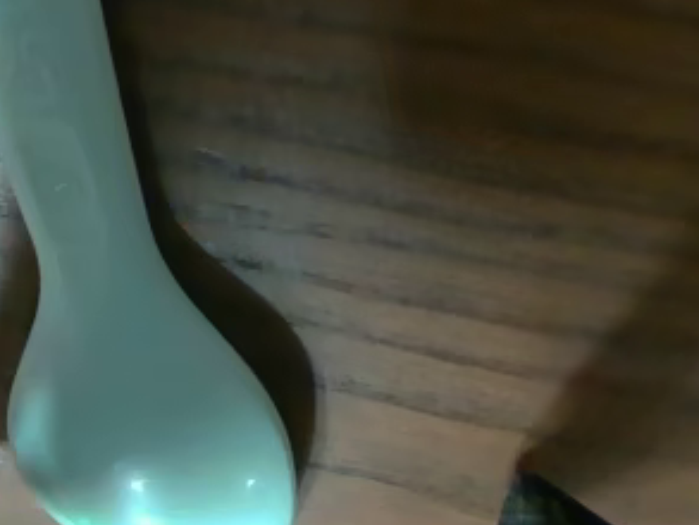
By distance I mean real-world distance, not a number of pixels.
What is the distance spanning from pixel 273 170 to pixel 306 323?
0.065ft

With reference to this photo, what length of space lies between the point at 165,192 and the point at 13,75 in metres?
0.019

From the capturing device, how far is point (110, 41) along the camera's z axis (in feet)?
0.220

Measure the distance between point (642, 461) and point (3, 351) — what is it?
7.8 cm

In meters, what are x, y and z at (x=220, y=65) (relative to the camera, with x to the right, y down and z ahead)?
(-0.012, -0.018, 0.069)

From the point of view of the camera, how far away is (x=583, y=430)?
0.317 ft

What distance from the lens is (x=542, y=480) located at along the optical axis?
0.095 metres

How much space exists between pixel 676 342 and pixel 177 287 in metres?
0.053

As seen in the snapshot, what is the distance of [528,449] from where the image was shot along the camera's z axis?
0.099 m

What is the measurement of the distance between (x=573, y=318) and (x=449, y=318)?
0.042ft

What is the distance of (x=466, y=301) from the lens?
0.279ft

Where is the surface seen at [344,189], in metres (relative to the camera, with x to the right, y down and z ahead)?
(-0.001, -0.007, 0.077)

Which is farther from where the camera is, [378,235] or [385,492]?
[385,492]

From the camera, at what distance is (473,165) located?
0.247 ft

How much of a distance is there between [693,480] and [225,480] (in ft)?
0.186

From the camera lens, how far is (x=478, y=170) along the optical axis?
0.076 m

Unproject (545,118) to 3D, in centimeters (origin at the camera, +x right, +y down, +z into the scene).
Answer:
(1.7, -1.3, 7.3)

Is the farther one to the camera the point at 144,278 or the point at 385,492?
the point at 385,492

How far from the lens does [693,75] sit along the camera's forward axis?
0.071 m

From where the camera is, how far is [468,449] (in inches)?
3.90
